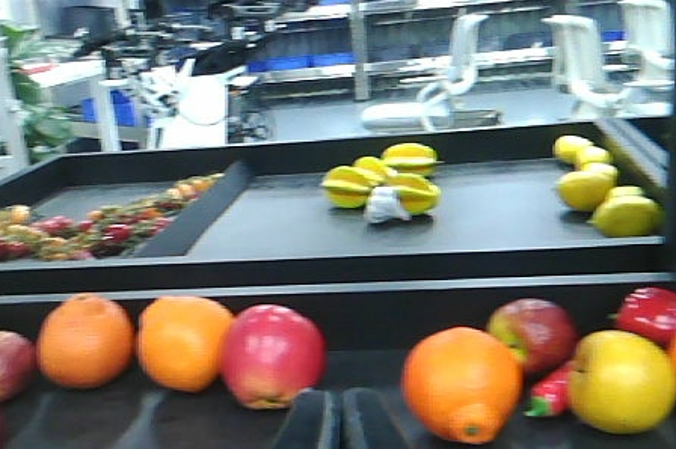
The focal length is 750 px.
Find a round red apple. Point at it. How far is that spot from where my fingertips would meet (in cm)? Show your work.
Where the fingertips would meet: at (339, 442), depth ≈ 12.0 cm
Round red apple: at (267, 353), depth ≈ 65.5 cm
Ahead = object depth - fingertip depth = 65.5 - 12.0 = 53.5 cm
Right of the fingertips ≈ -6.3 cm
Down from the fingertips ≈ 5.6 cm
Distance = sqrt(ahead^2 + right^2 + down^2) = sqrt(53.5^2 + (-6.3)^2 + 5.6^2) = 54.2 cm
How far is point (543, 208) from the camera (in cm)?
121.1
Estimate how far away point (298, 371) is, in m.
0.663
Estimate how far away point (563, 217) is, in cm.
116.2
